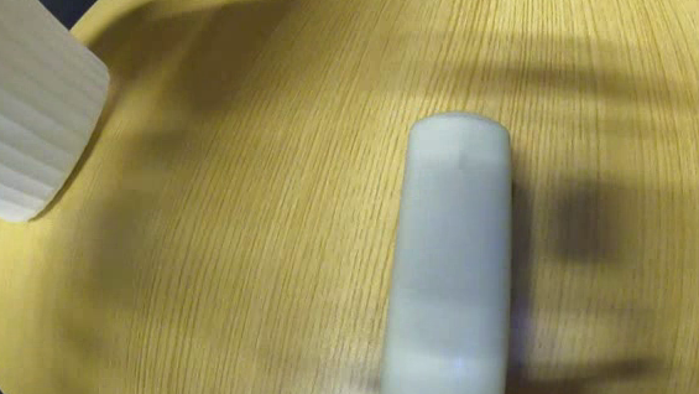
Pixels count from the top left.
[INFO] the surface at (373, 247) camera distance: 16 cm
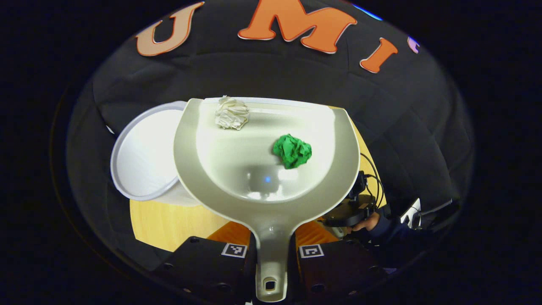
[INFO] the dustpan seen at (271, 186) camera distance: 14 cm
